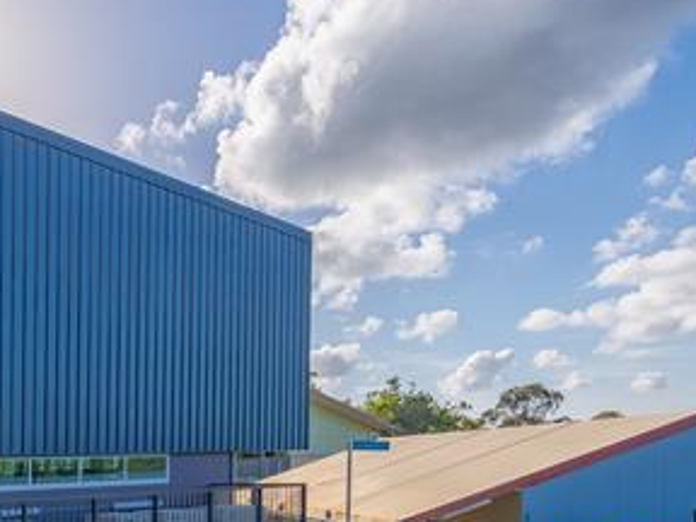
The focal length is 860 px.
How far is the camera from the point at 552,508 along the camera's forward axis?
70.7 ft

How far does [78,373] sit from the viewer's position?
14.8m

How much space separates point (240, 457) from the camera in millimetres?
18917

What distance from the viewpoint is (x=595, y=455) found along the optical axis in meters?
22.1

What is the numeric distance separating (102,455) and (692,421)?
1558 centimetres

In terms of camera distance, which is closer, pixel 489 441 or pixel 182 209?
pixel 182 209

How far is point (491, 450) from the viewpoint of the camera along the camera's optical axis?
25777mm

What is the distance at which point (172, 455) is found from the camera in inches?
667

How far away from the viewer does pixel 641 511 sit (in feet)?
74.9

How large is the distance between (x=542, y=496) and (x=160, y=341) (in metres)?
10.3

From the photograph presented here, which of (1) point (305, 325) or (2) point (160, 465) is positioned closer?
(2) point (160, 465)

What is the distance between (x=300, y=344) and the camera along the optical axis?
2073cm

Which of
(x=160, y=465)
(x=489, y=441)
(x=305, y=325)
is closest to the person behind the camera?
(x=160, y=465)

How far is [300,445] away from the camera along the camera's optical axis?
2035 centimetres

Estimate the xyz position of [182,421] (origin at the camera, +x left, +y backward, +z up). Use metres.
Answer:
(3.34, -17.06, -3.26)

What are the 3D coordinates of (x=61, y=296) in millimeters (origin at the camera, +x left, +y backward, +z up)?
(5076, -14708, -621)

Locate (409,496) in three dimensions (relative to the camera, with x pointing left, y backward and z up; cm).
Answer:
(-146, -2220, -594)

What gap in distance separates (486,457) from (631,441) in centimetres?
375

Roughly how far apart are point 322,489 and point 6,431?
1482 cm

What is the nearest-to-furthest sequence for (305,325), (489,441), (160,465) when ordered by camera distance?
(160,465) → (305,325) → (489,441)

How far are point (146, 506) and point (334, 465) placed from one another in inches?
586

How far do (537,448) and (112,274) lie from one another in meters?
13.6
